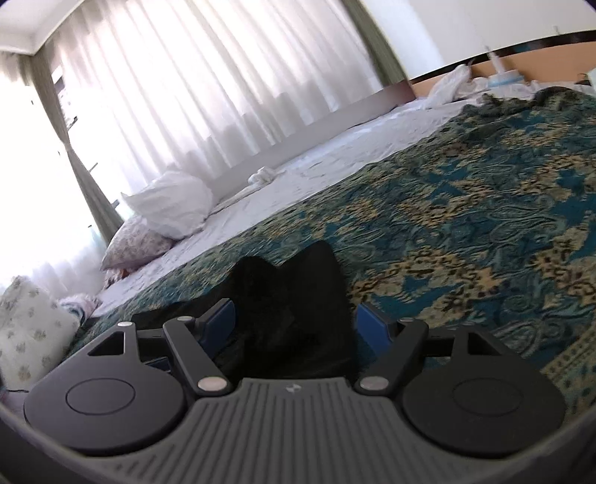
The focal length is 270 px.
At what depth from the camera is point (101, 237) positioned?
5.304ft

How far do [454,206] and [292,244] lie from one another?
25.9 centimetres

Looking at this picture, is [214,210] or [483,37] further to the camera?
[214,210]

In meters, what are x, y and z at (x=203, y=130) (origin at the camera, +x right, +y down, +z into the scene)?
(-0.587, -0.681, 1.619)

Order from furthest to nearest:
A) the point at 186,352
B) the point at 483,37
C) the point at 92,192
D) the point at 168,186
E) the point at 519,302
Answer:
the point at 92,192 → the point at 168,186 → the point at 483,37 → the point at 519,302 → the point at 186,352

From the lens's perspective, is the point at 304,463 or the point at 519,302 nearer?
the point at 304,463

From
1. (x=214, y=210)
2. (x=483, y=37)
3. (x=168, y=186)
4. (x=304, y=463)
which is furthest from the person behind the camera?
(x=214, y=210)

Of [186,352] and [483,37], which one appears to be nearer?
[186,352]

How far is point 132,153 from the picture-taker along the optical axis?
162.6 centimetres

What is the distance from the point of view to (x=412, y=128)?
29.41 inches

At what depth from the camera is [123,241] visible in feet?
3.814

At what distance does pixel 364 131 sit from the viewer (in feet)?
3.920

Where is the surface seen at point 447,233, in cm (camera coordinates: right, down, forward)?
(15.3, -0.3, 25.0)

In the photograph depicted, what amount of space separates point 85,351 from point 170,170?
6.132 ft

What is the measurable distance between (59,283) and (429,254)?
175.9cm

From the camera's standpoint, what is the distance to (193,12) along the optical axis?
1311 mm

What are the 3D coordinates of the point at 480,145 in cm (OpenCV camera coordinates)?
(31.0, -15.4, 37.3)

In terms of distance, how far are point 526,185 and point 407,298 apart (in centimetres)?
19.1

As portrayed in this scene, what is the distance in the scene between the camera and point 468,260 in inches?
7.93

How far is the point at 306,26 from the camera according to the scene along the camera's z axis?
1396 millimetres

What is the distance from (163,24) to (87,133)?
3.165 ft

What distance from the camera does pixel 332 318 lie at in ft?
0.681

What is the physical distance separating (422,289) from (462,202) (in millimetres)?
140
